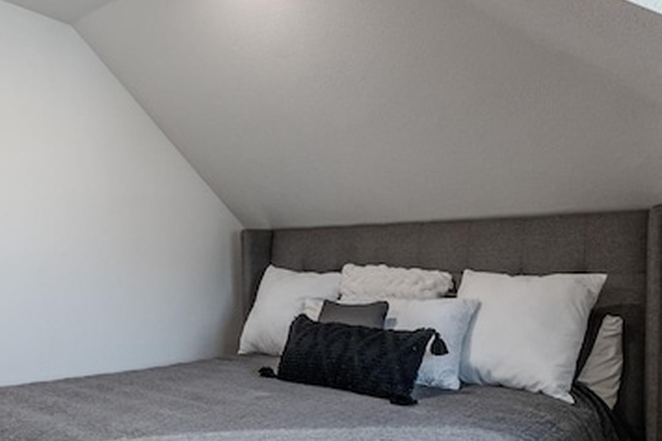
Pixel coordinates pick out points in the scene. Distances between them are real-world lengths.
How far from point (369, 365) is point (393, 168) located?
107 cm

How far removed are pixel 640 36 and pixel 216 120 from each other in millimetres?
2167

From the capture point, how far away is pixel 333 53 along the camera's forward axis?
2.50 meters

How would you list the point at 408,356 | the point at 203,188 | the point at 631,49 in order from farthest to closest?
1. the point at 203,188
2. the point at 408,356
3. the point at 631,49

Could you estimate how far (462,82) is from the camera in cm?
239

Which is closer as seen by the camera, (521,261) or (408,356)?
(408,356)

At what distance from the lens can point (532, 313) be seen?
2239 mm

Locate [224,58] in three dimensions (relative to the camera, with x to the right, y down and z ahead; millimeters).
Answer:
(-489, -720, 2748)

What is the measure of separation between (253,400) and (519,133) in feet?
4.78

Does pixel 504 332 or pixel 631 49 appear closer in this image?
pixel 631 49

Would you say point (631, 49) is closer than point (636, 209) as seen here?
Yes

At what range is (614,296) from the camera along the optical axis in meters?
2.48

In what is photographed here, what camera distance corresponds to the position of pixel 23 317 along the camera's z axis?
8.63 ft

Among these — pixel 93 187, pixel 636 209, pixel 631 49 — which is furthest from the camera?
pixel 93 187

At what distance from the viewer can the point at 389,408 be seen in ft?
6.24

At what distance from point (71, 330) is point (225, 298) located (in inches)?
40.7

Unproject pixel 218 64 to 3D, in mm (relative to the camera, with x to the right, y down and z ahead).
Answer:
(-522, -707, 2791)

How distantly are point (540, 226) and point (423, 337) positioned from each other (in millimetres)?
881

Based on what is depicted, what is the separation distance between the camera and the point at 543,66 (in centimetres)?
220

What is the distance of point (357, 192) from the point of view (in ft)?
10.2

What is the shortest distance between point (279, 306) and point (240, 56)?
117cm

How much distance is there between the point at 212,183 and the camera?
3.56 meters

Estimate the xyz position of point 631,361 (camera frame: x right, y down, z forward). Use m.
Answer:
(1.17, 0.56, 2.40)
